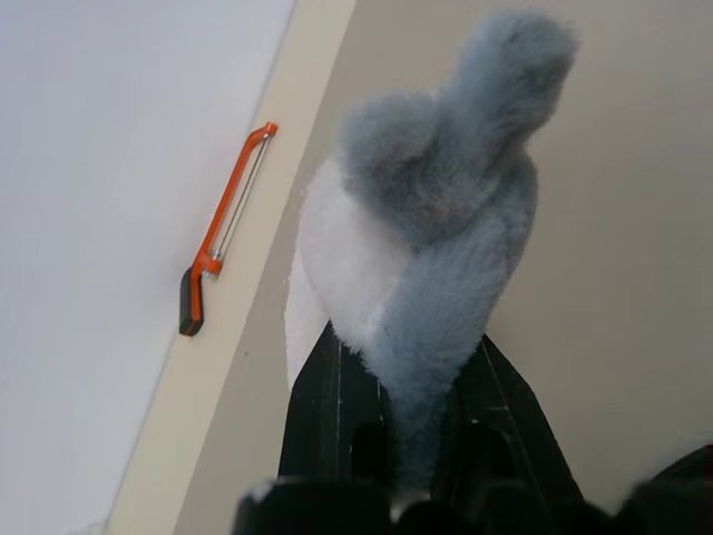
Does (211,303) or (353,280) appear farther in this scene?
(211,303)

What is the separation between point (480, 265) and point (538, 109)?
0.022m

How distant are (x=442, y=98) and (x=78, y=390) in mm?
661

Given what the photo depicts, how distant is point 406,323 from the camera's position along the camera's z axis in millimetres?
63

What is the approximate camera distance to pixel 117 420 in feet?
1.955

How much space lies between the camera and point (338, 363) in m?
0.067

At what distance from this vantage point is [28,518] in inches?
22.07

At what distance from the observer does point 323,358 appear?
69mm

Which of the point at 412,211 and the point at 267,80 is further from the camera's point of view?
the point at 267,80

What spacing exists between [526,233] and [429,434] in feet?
0.106

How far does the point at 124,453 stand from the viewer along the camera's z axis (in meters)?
0.597

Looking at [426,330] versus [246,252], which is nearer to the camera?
[426,330]

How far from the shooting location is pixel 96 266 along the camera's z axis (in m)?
0.573

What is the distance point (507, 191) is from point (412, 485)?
0.148ft

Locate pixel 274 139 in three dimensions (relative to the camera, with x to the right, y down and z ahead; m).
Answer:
(-0.098, -0.153, 0.530)

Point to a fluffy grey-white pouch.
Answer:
(435,213)

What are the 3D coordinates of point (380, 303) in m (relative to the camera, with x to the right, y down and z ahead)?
(0.004, 0.005, 0.066)

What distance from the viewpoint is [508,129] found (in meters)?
0.058
